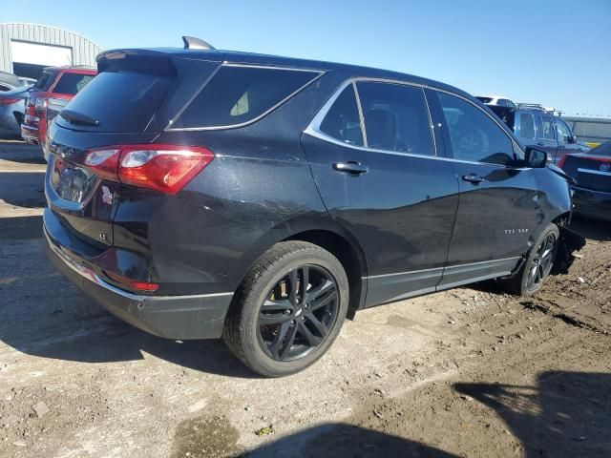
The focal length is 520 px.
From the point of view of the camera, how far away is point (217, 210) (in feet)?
8.77

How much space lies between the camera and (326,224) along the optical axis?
3119mm

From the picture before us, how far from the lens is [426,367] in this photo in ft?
11.7

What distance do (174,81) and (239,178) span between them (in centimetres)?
64

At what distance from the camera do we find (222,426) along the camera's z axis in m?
2.75

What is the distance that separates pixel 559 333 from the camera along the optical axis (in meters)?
4.35

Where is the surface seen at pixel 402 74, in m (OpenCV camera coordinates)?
(0.72, -1.14, 3.85)

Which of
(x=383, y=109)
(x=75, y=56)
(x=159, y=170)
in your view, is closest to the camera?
(x=159, y=170)

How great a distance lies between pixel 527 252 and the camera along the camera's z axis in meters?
4.91

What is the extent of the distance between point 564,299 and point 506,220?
1.42m

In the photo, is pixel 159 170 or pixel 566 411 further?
pixel 566 411

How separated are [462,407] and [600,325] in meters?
2.22

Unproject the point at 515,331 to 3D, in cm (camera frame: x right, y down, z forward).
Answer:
(174, 85, 432)

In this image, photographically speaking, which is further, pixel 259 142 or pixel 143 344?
pixel 143 344

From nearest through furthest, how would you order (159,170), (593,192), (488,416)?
(159,170) < (488,416) < (593,192)

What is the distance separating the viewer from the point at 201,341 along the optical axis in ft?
11.9

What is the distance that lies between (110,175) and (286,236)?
994 mm

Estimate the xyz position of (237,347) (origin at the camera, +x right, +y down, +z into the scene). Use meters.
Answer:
(-0.40, 0.69, 3.03)

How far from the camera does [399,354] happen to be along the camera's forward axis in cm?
373

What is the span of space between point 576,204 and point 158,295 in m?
7.69

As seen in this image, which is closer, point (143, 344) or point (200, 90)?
point (200, 90)

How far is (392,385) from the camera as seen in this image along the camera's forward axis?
10.9ft

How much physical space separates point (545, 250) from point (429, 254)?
2.07 m
